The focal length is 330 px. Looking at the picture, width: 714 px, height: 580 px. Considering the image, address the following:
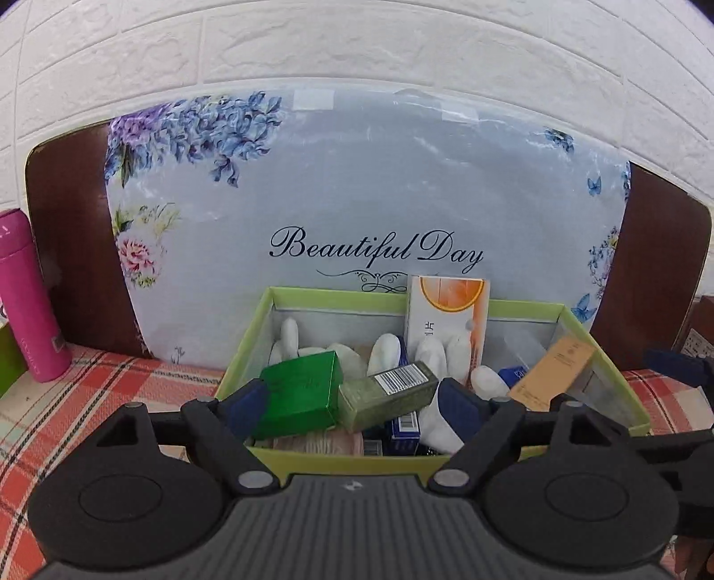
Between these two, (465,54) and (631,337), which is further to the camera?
(631,337)

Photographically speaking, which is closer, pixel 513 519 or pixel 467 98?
pixel 513 519

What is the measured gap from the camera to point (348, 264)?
26.4 centimetres

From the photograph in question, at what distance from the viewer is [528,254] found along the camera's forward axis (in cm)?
25.5

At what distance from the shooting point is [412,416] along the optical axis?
7.83 inches

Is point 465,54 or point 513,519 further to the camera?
point 465,54

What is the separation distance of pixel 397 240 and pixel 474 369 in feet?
0.398

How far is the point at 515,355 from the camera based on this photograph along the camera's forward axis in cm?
29.3

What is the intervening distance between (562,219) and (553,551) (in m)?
0.277

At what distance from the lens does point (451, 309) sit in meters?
0.251

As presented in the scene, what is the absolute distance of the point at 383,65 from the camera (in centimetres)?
20.8

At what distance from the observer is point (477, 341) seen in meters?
0.257

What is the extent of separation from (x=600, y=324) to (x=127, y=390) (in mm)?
498

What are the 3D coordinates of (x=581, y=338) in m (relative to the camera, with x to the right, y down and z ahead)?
(0.200, 0.032, 0.238)

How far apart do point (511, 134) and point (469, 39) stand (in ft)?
0.290

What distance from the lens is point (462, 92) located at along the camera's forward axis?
0.708ft

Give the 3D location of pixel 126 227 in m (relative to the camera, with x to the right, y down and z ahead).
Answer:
(-0.201, -0.066, 0.240)

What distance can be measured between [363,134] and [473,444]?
0.212m

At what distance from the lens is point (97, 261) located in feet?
0.861

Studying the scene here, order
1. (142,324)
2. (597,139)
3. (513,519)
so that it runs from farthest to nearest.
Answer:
1. (142,324)
2. (597,139)
3. (513,519)

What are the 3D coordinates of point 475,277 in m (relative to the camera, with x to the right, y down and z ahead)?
(0.103, -0.021, 0.266)

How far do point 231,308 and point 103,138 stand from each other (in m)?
0.206

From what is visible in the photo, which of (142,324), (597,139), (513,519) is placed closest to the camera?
(513,519)
